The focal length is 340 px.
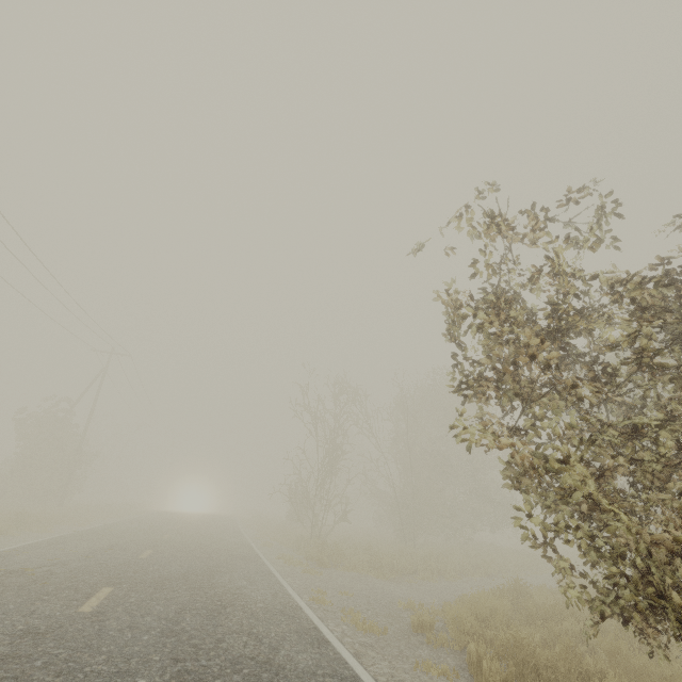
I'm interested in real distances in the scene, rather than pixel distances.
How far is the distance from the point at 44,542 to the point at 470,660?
41.6 feet

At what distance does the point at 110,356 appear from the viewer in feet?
91.9

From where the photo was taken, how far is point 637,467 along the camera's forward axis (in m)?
3.26

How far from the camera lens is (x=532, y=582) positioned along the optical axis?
590 inches

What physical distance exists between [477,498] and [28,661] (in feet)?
88.8

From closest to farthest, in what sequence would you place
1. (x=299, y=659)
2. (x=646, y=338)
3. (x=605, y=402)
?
(x=646, y=338)
(x=605, y=402)
(x=299, y=659)

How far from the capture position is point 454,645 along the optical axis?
228 inches

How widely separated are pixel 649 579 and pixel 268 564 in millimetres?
10599

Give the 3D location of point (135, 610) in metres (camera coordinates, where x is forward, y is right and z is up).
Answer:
(5.29, -3.18, -4.17)

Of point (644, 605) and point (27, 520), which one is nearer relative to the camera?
point (644, 605)

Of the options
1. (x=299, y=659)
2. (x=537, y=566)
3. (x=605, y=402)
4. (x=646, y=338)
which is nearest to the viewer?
(x=646, y=338)

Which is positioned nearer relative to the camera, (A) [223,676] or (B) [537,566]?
(A) [223,676]

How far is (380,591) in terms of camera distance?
31.1 ft

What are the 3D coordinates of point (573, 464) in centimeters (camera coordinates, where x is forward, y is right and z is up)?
(305, 208, -110)

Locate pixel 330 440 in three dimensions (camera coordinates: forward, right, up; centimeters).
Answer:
(1822, -54, -532)

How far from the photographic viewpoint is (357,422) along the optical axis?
22969 millimetres

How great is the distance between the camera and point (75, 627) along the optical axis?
14.5 feet

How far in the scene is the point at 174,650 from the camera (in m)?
4.09

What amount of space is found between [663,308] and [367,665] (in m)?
5.77

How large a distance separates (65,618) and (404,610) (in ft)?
21.7

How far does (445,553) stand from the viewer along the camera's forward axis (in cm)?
1838

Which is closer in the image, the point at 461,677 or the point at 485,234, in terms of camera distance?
the point at 485,234

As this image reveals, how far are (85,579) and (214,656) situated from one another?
4.50m
